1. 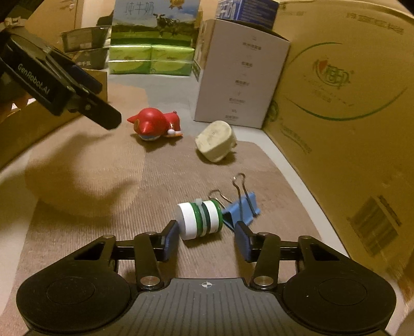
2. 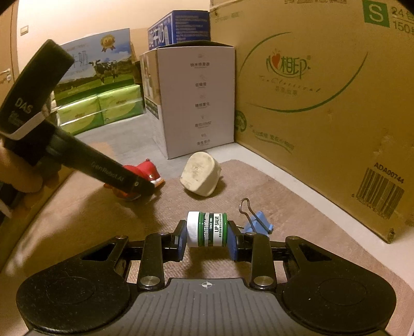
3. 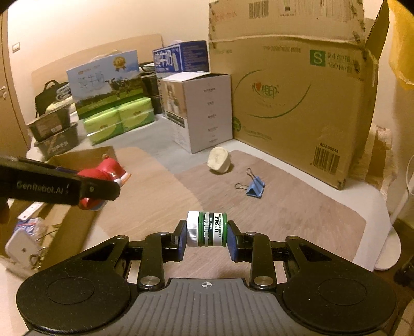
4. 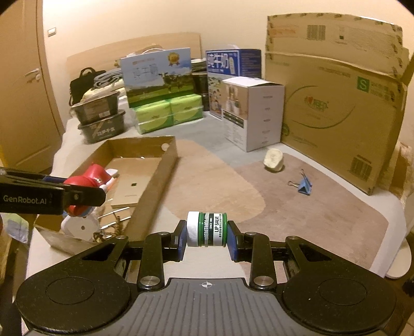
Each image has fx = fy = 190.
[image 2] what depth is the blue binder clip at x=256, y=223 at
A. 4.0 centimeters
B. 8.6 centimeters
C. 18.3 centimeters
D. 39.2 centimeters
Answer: C
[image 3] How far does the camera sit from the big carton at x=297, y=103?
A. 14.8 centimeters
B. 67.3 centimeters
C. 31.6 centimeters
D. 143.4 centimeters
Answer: C
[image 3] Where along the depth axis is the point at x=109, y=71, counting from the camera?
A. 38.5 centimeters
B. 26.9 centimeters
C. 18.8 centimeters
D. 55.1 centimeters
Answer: D
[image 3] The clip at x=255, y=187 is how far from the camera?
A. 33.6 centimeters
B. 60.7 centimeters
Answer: A
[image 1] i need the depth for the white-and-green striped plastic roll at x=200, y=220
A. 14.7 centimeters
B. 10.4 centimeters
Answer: A
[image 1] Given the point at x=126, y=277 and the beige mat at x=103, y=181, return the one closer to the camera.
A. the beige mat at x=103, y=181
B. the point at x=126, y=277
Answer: B
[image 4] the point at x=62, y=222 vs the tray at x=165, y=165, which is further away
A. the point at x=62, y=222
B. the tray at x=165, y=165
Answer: B
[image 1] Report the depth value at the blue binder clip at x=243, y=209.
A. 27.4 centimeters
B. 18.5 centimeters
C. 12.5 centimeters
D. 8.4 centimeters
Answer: B
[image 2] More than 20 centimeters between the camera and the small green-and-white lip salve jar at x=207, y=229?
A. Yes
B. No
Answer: B
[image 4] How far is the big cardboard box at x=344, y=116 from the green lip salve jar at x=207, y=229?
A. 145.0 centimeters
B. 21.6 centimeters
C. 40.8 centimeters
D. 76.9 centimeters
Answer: C
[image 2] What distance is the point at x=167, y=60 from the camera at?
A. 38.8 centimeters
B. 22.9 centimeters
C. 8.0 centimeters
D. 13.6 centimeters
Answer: B
